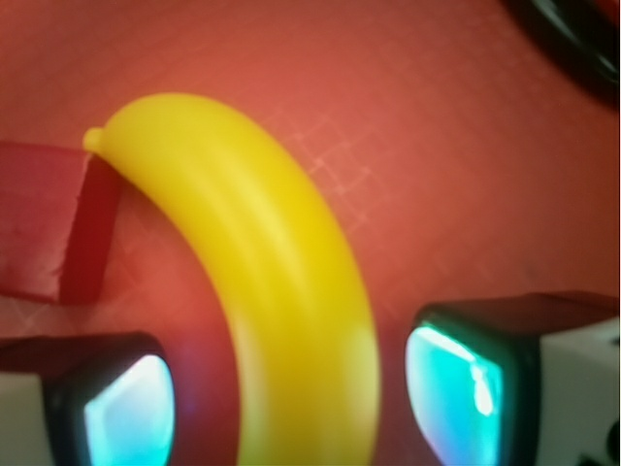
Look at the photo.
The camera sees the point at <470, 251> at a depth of 3.5 inches.
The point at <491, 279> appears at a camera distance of 3.4 inches.
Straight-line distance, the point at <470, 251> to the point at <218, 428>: 3.2 inches.
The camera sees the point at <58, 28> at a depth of 3.5 inches.
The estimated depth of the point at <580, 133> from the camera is 3.8 inches.
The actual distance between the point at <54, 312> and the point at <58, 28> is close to 3.4 inches.
